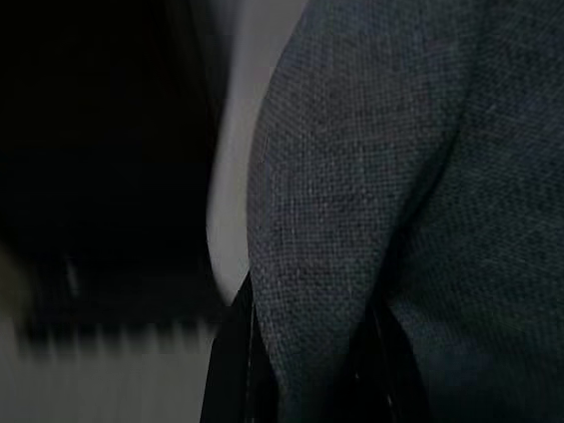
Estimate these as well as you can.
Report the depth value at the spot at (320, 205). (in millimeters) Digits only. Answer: 66
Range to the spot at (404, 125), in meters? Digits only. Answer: 0.065
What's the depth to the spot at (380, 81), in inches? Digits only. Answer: 2.6
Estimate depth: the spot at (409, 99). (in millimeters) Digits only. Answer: 65
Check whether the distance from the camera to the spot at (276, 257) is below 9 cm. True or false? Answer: True.
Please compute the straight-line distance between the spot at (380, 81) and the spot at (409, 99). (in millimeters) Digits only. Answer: 6
